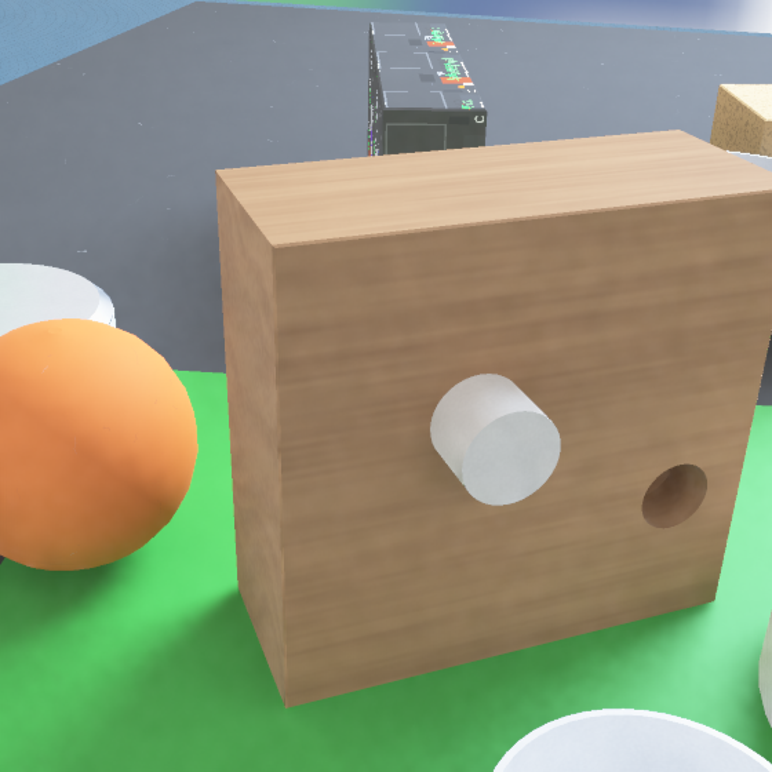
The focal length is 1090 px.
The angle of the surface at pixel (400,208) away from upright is 90 deg.
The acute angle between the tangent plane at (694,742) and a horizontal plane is 89 deg.
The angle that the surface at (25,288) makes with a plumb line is 90 deg.
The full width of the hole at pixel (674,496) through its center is 1.9 centimetres.
